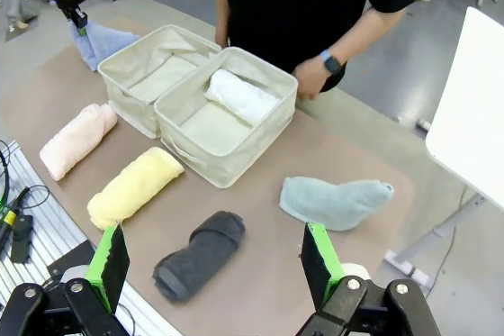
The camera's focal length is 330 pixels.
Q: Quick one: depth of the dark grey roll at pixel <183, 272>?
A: Somewhere near 54.7cm.
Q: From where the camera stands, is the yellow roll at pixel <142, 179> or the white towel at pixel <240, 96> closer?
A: The yellow roll is in front.
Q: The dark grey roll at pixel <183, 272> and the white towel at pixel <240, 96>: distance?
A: About 43.0cm.
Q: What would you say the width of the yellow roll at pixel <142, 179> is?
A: 8.1cm wide.
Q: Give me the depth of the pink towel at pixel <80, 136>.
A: It's 75.8cm away.
